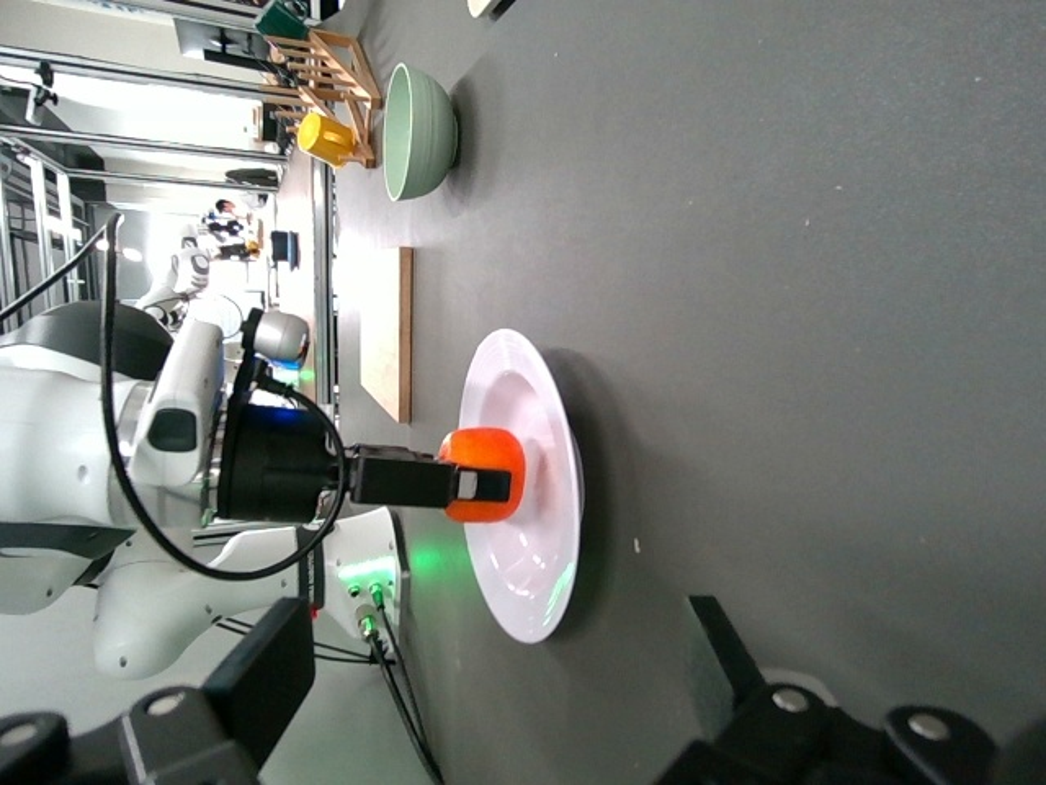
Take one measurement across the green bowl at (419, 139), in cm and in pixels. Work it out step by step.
Real size ≈ 11.5 cm
Edges: (420, 71), (420, 195)
Size in the image = 195 - 71 = 124 px
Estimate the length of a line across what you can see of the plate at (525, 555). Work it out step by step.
Real size ≈ 20.6 cm
Edges: (515, 332), (530, 642)
Size in the image = sqrt((530 - 515)^2 + (642 - 332)^2) = 310 px
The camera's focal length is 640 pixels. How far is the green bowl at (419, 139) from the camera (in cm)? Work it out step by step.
Depth = focal length * real size / size in the image = 640 * 11.5 / 124 = 59.4 cm
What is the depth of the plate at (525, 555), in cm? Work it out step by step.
Depth = focal length * real size / size in the image = 640 * 20.6 / 310 = 42.5 cm
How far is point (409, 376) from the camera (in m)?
0.848
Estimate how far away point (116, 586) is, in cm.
77.7
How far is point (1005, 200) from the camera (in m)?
0.184
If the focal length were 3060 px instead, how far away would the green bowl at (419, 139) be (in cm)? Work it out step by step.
Depth = focal length * real size / size in the image = 3060 * 11.5 / 124 = 283.8 cm
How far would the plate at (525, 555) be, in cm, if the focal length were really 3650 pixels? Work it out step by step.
Depth = focal length * real size / size in the image = 3650 * 20.6 / 310 = 242.5 cm
